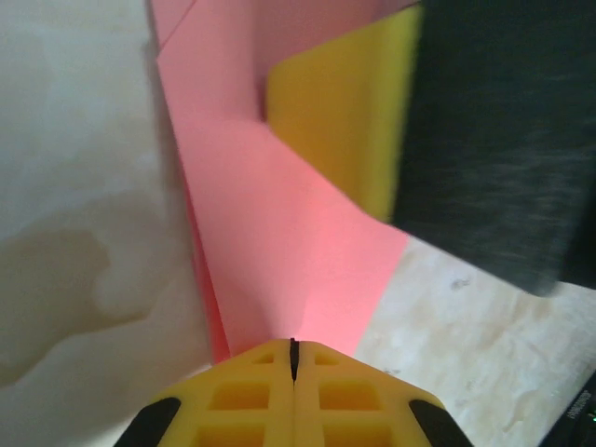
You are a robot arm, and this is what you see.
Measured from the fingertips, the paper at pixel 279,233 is 3.4 cm away.
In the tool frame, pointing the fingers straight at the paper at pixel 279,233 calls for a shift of 0.4 cm left and 2.6 cm up.
